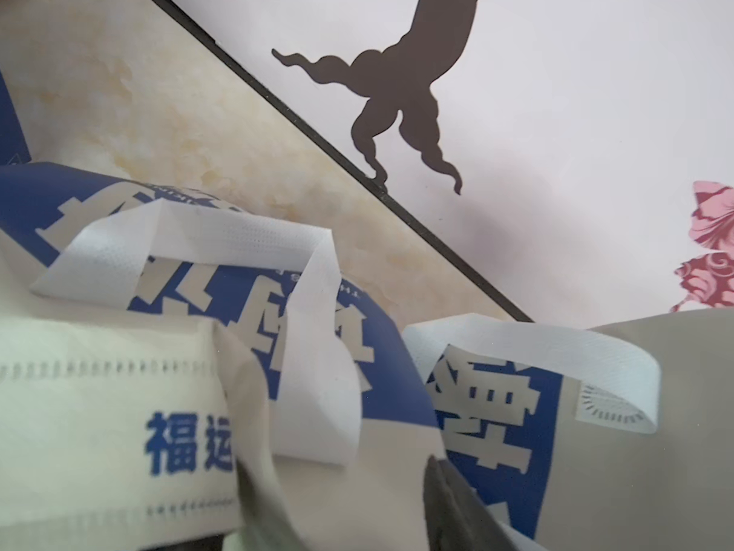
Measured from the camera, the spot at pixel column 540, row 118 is 37.5 cm away.
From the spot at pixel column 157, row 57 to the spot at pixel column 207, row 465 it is 43.4 cm.
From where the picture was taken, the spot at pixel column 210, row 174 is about 36.9 cm away.
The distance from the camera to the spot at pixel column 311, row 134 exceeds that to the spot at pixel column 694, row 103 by 14.5 cm.
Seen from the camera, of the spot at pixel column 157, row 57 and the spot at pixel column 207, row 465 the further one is the spot at pixel column 157, row 57.
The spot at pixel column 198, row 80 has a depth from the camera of 39.7 cm.
